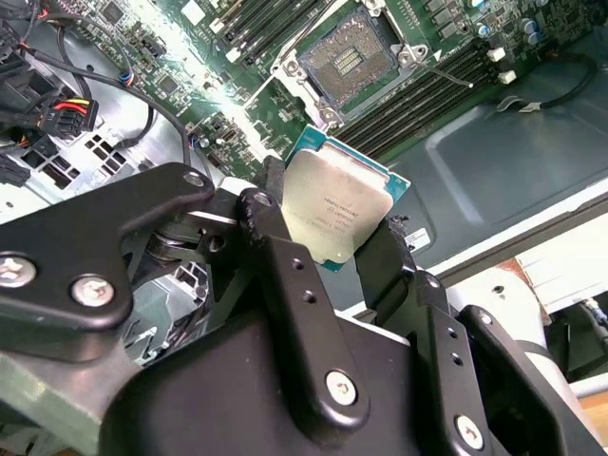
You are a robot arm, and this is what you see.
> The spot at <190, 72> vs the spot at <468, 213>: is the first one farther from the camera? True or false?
true
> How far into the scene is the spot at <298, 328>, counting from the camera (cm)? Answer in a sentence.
Measured from the camera, the spot at <298, 328> is 7.0 centimeters away.
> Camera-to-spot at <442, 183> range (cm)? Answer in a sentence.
The distance from the camera to the spot at <442, 183> is 26.7 centimeters.
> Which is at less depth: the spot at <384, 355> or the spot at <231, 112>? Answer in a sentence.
Between the spot at <384, 355> and the spot at <231, 112>, the one closer to the camera is the spot at <384, 355>.
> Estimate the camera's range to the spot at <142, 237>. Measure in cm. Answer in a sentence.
The spot at <142, 237> is at a depth of 8.8 centimeters.
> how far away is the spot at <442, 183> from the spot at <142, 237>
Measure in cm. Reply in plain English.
Straight-line distance, the spot at <142, 237> to the spot at <442, 183>: 22.8 centimeters.
